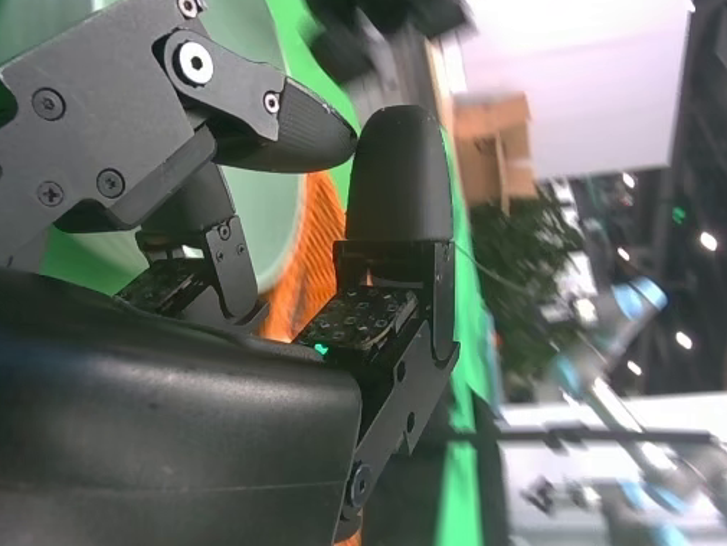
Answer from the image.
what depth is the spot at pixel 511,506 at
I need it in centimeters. It's 151 centimeters away.
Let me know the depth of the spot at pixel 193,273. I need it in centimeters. The camera is 15 centimeters from the spot at pixel 193,273.
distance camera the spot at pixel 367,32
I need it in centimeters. That's 34 centimeters.
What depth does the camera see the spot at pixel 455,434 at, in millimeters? Estimated at 887 millimeters.
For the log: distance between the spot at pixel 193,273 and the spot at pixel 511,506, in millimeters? Roughly 1568 millimeters in a straight line.
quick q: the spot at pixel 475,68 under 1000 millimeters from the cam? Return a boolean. false
